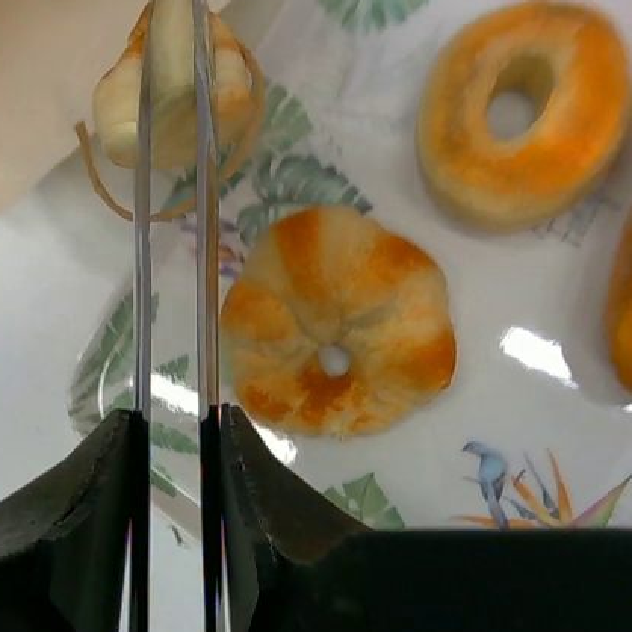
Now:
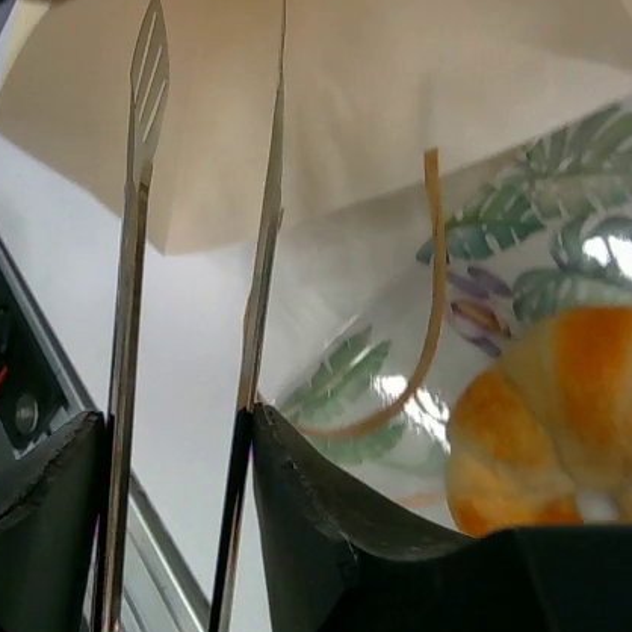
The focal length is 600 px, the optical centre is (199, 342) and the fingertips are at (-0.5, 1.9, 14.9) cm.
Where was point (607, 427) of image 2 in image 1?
[321, 285]
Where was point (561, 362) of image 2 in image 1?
[282, 251]
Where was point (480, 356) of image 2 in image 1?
[227, 280]
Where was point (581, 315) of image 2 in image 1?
[285, 218]
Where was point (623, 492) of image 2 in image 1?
[343, 334]
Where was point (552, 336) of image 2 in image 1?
[272, 238]
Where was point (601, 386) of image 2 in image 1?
[309, 257]
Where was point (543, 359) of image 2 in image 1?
[270, 254]
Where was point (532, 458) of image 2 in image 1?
[283, 331]
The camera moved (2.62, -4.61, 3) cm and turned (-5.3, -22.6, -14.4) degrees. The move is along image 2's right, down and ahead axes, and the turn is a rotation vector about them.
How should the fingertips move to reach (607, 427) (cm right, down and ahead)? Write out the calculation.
Same point in image 1: (321, 285)
Lens distortion: small
Without the rotation = (321, 285) rotated by (5.3, 22.6, 14.4) degrees = (628, 285)
Disparity in y = 285 - 427 = -142 px
Pixels from centre = 285 - 342 = -57 px
Depth = (focal length · move down - pixels from centre · move ahead) / disparity = (600 · (-4.61) - (-57) · 3) / (-142) = (-2766 - (-171)) / (-142) = -2595 / (-142) = 18.3 cm
Right of the camera ≈ 12.6 cm
Down from the camera ≈ 2.6 cm
From the fingertips = (right, down, depth) - fingertips = (12.6, 2.6, 18.3) - (-0.5, 1.9, 14.9) = (13.1, 0.7, 3.4) cm
Between the fingers? no
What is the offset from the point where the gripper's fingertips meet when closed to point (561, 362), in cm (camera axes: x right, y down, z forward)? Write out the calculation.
Same point in image 1: (282, 251)
Lens distortion: small
Without the rotation = (282, 251) rotated by (5.3, 22.6, 14.4) degrees = (587, 235)
Disparity in y = 235 - 362 = -127 px
Pixels from centre = 235 - 342 = -107 px
Depth = (focal length · move down - pixels from centre · move ahead) / disparity = (600 · (-4.61) - (-107) · 3) / (-127) = (-2766 - (-321)) / (-127) = -2445 / (-127) = 19.3 cm
Right of the camera ≈ 11.8 cm
Down from the camera ≈ 0.6 cm
From the fingertips = (right, down, depth) - fingertips = (11.8, 0.6, 19.3) - (-0.5, 1.9, 14.9) = (12.3, -1.3, 4.4) cm
Between the fingers? no
